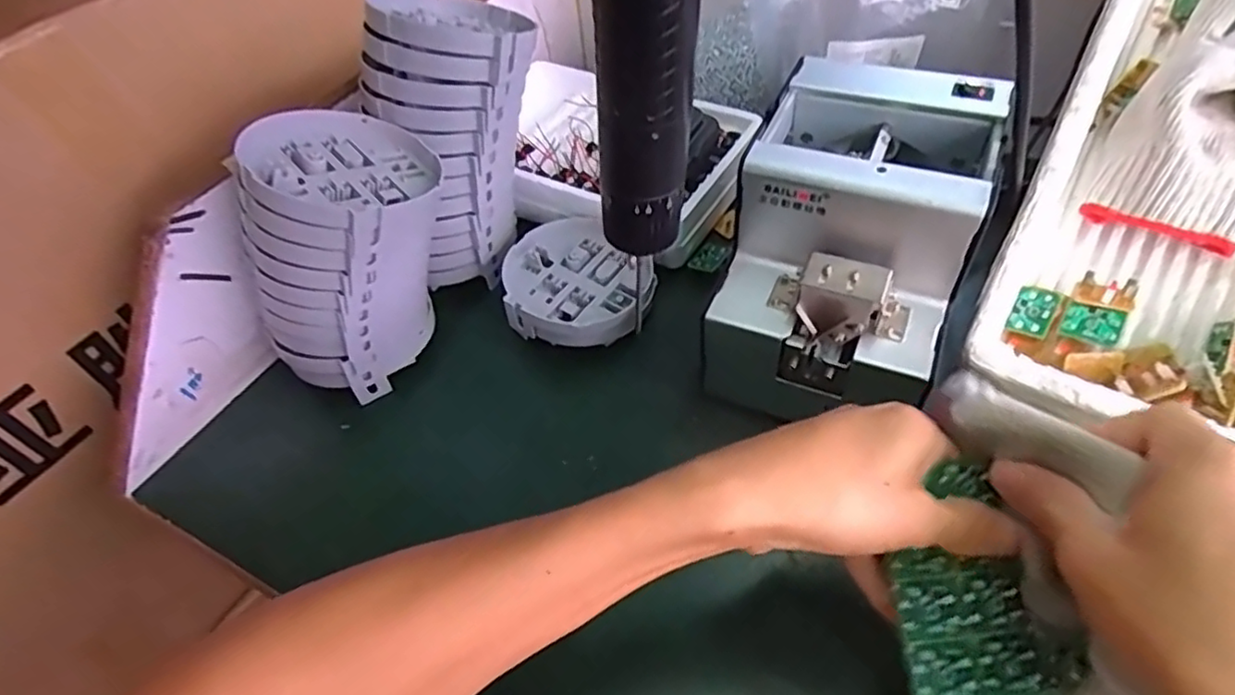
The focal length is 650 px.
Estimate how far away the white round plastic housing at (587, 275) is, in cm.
46.7
